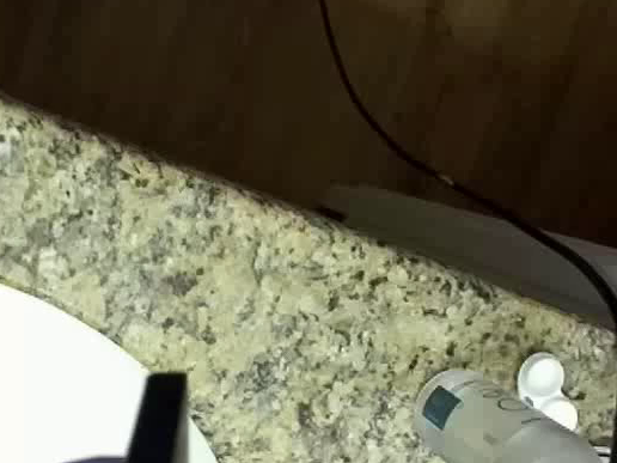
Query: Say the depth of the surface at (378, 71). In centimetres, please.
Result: 145.6 centimetres
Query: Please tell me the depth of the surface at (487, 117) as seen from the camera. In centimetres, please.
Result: 151.8 centimetres
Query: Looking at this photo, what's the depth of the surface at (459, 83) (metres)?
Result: 1.497 metres
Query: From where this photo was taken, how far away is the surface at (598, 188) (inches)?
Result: 62.9 inches
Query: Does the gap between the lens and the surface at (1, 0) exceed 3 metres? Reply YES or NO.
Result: NO
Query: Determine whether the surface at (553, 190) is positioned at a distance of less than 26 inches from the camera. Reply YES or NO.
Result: NO
